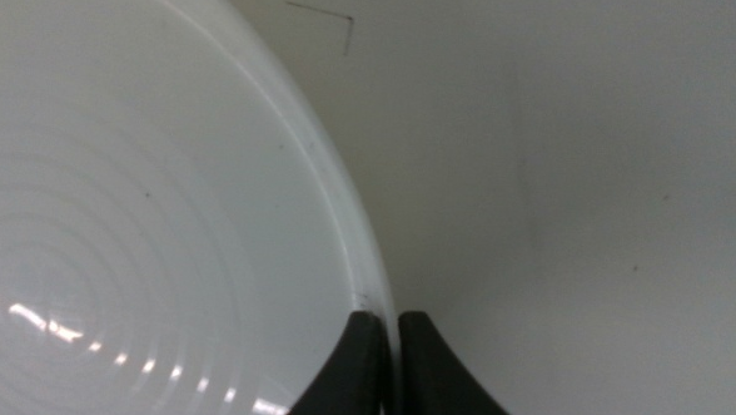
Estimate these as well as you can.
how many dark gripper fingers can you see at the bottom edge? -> there are two dark gripper fingers.
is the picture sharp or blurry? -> a bit blurry and dim
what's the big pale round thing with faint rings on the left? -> it looks like a white plate or shallow bowl.
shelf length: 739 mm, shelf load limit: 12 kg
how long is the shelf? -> the shelf is 739 mm long.
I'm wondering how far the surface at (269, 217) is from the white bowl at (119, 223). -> 0.036 m.
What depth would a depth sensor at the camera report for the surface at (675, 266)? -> 0.115 m.
